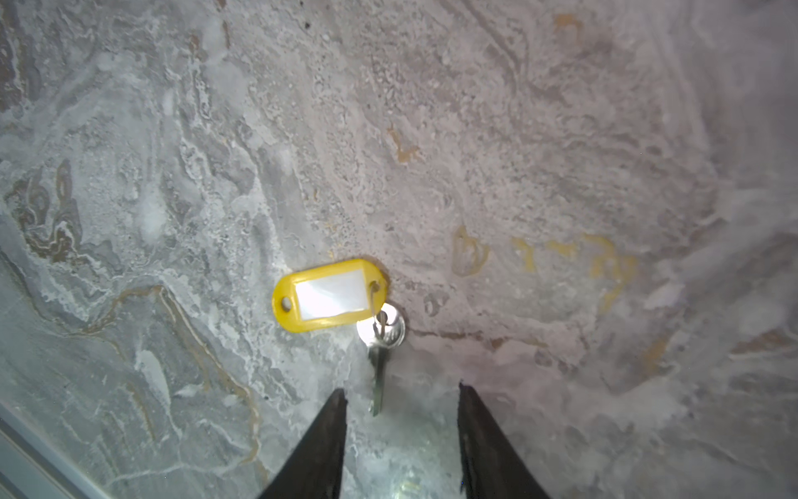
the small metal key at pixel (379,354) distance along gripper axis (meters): 0.017
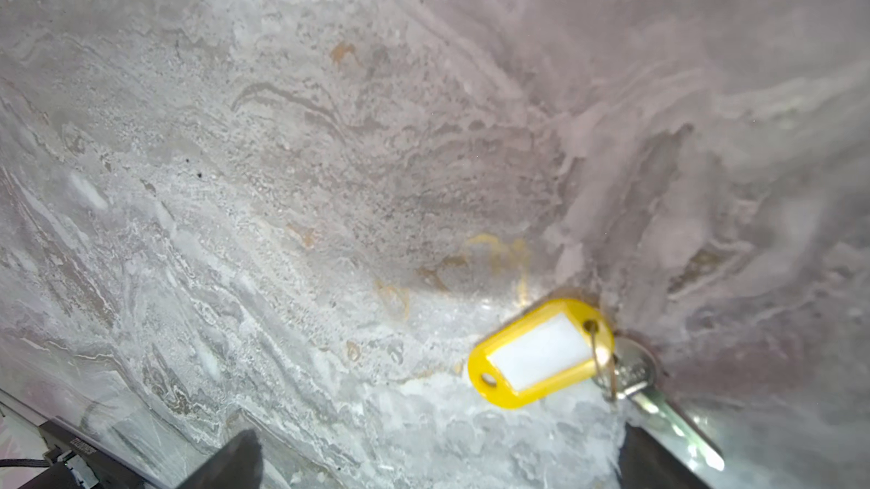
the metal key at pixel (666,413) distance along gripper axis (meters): 0.007
